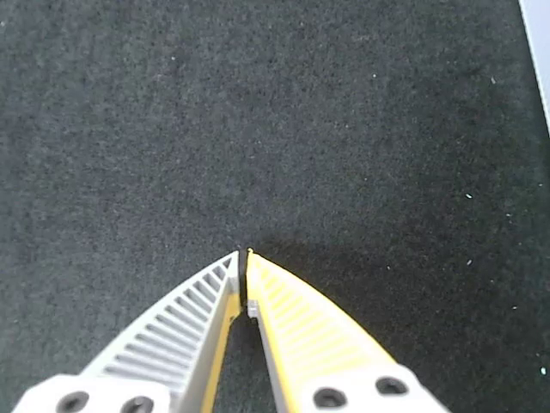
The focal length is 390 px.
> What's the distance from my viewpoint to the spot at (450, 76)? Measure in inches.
6.2 inches
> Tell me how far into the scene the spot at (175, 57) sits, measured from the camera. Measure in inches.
6.4 inches
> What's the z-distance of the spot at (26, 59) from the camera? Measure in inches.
6.4 inches
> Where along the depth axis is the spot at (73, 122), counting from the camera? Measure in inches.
6.2 inches
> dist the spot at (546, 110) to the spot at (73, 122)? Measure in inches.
7.4 inches
